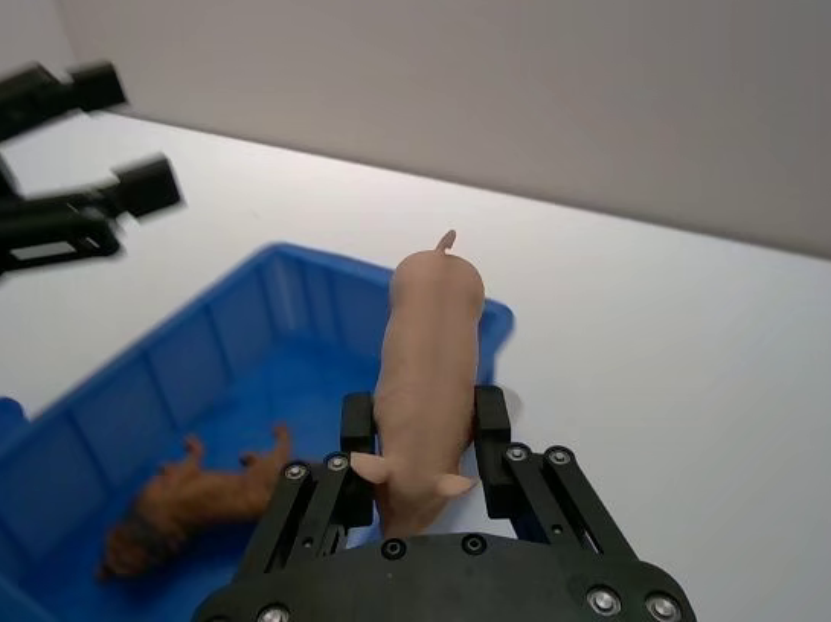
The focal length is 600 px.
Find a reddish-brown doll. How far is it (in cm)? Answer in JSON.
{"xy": [197, 503], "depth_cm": 28.5}
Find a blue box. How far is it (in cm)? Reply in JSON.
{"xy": [118, 392], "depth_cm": 31.2}
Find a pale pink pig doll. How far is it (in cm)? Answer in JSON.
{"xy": [427, 363], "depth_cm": 15.8}
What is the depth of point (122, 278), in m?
0.51
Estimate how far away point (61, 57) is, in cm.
81.1
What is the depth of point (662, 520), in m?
0.30
